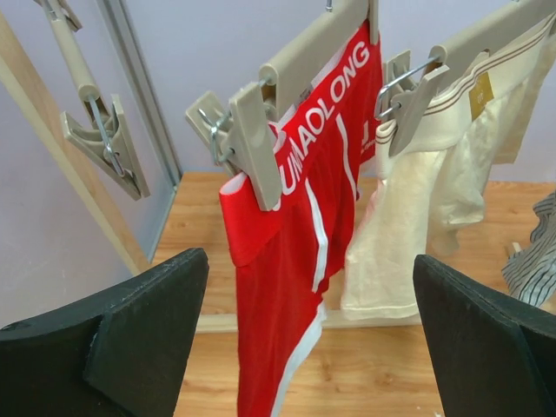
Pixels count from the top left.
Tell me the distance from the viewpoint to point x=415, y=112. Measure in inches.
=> about 7.9 inches
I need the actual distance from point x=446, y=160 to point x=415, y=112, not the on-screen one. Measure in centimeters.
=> about 7.9 centimeters
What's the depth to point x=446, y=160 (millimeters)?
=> about 264 millimeters
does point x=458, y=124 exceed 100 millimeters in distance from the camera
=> yes
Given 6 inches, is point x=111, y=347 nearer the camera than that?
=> yes
